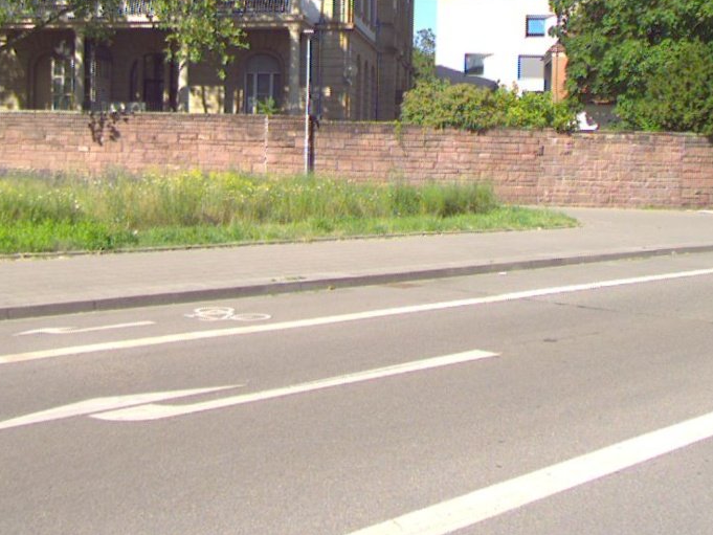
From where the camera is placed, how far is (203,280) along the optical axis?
11804 mm

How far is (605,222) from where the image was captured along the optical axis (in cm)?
2372

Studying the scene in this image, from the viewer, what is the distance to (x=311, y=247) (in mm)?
15746

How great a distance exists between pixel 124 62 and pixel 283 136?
52.5ft

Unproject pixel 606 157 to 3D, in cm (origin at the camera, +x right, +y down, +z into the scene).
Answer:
(731, -322, 3215)

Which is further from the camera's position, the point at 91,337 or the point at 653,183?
the point at 653,183

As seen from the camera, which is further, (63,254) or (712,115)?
(712,115)

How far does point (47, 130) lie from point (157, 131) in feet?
11.4

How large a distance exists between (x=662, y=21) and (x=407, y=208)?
2351 cm

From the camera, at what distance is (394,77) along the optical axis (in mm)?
53301

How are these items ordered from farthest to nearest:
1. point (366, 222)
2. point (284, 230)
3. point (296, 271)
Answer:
point (366, 222) > point (284, 230) > point (296, 271)

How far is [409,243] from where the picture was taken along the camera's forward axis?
16913mm

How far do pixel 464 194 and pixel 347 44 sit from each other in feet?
67.8

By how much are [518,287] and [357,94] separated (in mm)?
33646

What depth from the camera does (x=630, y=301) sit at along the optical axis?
12.4m

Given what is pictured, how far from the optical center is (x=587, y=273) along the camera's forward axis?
1512 centimetres

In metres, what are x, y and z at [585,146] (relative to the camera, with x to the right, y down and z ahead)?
(6.65, -3.50, 31.84)

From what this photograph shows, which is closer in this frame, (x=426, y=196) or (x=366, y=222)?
(x=366, y=222)

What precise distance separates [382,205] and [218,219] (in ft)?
14.3

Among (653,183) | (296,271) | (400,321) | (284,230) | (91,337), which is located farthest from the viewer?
(653,183)

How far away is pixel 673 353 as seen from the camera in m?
8.99

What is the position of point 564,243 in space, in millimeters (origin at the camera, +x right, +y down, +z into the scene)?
(3476, -428, 18427)

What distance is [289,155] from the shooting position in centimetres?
2997
